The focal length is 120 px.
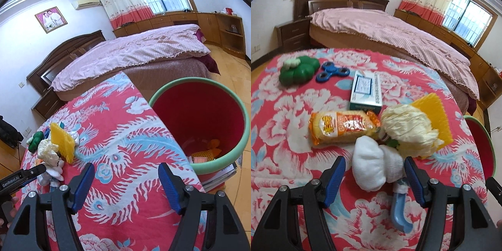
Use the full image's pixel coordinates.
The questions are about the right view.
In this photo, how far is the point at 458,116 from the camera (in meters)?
0.256

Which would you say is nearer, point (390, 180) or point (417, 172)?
point (417, 172)

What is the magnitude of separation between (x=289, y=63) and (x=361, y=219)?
276 mm

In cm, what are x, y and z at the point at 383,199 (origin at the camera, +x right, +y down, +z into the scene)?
(0.9, 9.2, 12.6)

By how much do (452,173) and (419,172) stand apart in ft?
0.433

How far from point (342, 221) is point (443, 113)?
18.9 cm

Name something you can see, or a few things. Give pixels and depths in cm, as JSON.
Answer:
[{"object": "crumpled cream wrapper", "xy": [408, 125], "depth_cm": 11.2}, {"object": "green plastic toy", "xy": [298, 69], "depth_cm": 17.2}, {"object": "blue scoop-like handle", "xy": [399, 212], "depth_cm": 11.0}, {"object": "snack packet", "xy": [341, 127], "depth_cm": 13.9}, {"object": "blue fidget spinner", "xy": [332, 72], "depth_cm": 21.3}, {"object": "small printed box", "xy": [366, 90], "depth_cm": 18.6}]

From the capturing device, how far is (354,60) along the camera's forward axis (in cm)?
26.8

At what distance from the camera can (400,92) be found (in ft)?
0.775

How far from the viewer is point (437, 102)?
14.0cm

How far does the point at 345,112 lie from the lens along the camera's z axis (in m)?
0.153

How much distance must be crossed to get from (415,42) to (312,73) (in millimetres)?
802

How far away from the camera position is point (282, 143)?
0.127 metres

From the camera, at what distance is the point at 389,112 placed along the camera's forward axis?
127 millimetres

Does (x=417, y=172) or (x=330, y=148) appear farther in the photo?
(x=330, y=148)

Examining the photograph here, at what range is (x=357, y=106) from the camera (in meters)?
0.173

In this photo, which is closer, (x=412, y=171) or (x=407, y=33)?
(x=412, y=171)

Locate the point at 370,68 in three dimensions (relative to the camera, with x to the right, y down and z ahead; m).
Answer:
(-0.015, -0.137, 0.261)
